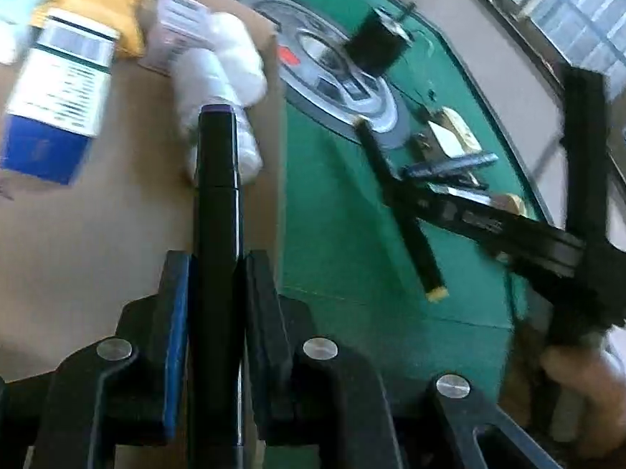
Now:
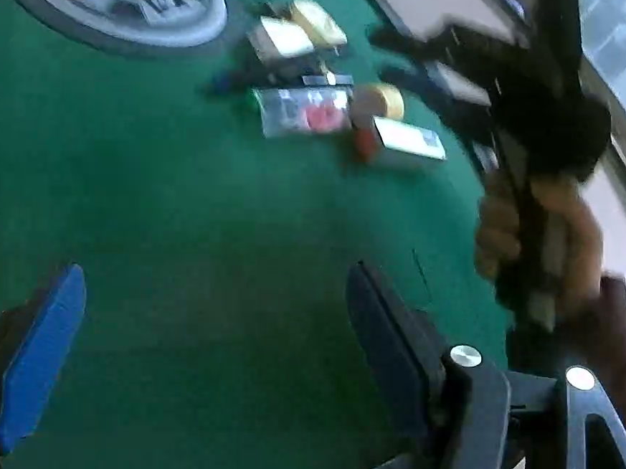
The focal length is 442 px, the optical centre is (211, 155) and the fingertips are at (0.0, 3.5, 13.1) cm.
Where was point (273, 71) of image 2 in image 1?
[440, 168]
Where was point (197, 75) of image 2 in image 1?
[387, 161]
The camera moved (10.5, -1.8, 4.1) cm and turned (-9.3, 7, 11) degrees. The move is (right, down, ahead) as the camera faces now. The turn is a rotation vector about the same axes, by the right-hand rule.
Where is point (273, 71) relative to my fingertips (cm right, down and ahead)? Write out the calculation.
Match in image 1: (440, 168)
Lens distortion: too large to triangulate
Depth ≈ 32.1 cm
Right of the camera = (x − centre x) × depth / focal length = (273 − 211) × 32.1 / 442 = 4.5 cm
Down from the camera = (y − centre y) × depth / focal length = (71 − 155) × 32.1 / 442 = -6.1 cm
From the fingertips = (right, down, depth) − fingertips = (4.5, -6.1, 32.1) − (0.0, 3.5, 13.1) = (4.5, -9.6, 19.0) cm
Would the fingertips close on that exact spot? no
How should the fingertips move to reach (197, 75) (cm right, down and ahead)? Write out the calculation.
Match in image 1: (387, 161)
Lens distortion: too large to triangulate
Depth ≈ 31.3 cm
Right of the camera = (x − centre x) × depth / focal length = (197 − 211) × 31.3 / 442 = -1.0 cm
Down from the camera = (y − centre y) × depth / focal length = (75 − 155) × 31.3 / 442 = -5.7 cm
From the fingertips = (right, down, depth) − fingertips = (-1.0, -5.7, 31.3) − (0.0, 3.5, 13.1) = (-1.0, -9.2, 18.2) cm
Would the fingertips close on that exact spot? no
